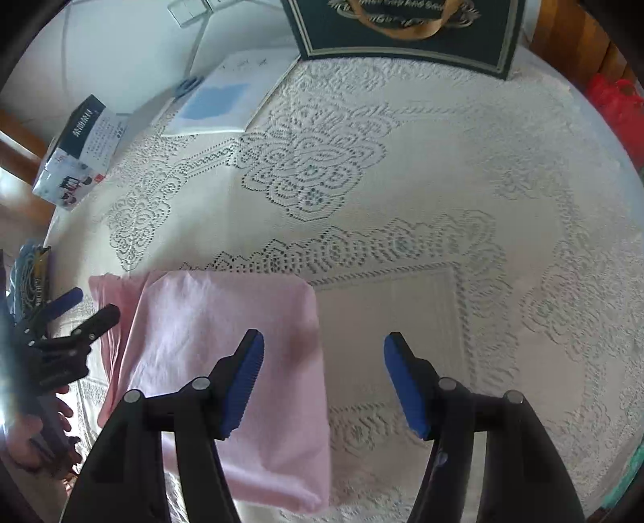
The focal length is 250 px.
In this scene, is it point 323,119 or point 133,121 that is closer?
point 323,119

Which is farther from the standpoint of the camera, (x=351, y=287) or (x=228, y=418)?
(x=351, y=287)

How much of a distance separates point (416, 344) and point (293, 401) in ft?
0.279

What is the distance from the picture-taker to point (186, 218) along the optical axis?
215 mm

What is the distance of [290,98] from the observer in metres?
0.223

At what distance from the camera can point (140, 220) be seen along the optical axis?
23.5 centimetres

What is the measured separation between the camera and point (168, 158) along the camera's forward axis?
0.248 metres

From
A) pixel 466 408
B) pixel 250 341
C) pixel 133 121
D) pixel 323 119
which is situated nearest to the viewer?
pixel 466 408

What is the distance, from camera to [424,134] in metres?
0.180

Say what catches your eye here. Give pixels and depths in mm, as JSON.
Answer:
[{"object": "pink garment", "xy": [195, 335], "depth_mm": 147}]

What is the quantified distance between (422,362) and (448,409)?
2.6 centimetres

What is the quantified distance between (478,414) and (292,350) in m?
0.108

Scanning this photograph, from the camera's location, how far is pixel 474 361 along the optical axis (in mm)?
135

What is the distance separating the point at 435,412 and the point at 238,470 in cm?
13.0

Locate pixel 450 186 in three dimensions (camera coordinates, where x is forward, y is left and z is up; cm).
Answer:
(16.5, -10.0, 6.7)

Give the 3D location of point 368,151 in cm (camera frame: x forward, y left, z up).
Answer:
(18.7, -4.0, 10.2)

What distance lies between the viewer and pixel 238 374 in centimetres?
8.5

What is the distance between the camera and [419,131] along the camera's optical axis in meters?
0.181
